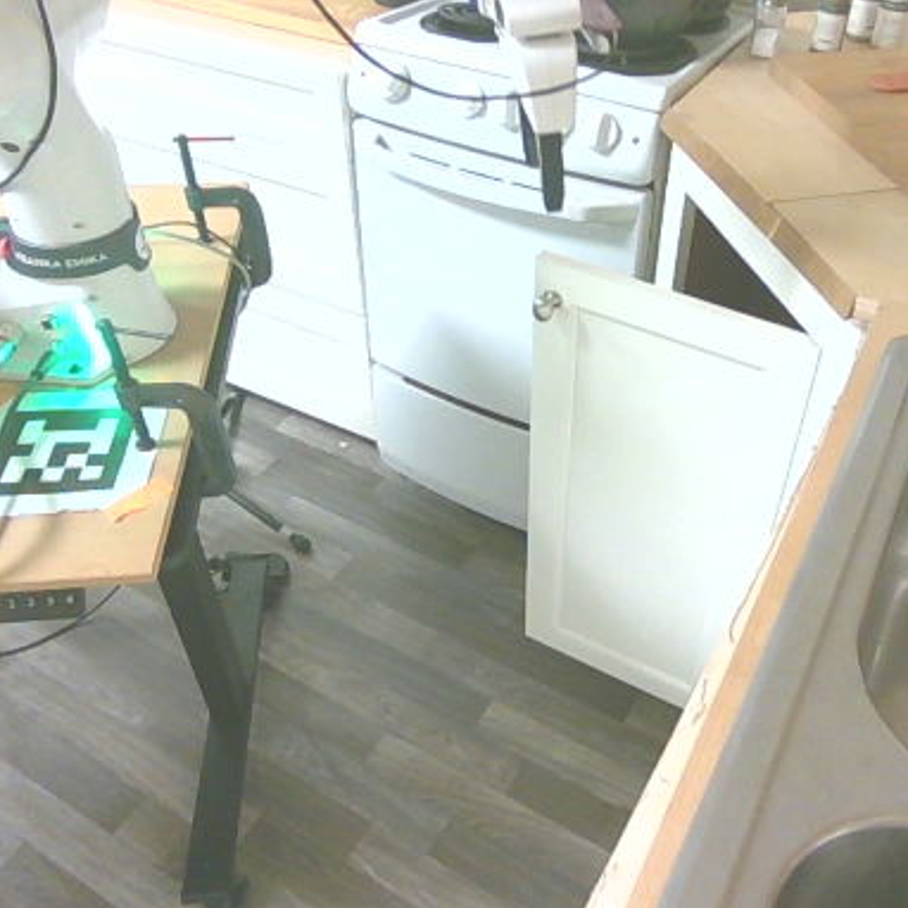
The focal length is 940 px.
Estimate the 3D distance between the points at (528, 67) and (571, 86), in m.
0.04
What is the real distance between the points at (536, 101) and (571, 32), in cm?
6.2
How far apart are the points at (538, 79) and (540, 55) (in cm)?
1.9
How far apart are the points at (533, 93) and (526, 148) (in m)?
0.18
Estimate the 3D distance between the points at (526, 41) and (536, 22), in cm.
1.9
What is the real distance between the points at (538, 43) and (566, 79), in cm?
3.6
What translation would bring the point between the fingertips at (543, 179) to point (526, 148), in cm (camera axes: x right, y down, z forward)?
-1.7, -3.5, 2.0
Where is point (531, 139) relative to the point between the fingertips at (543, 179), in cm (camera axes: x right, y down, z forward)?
-1.2, -4.4, 1.5
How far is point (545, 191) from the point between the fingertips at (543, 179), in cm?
5.2
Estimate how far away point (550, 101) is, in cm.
77.7
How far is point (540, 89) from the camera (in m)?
0.77
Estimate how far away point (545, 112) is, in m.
0.78
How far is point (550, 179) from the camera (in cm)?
87.3
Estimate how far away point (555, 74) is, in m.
0.77
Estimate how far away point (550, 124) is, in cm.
79.0
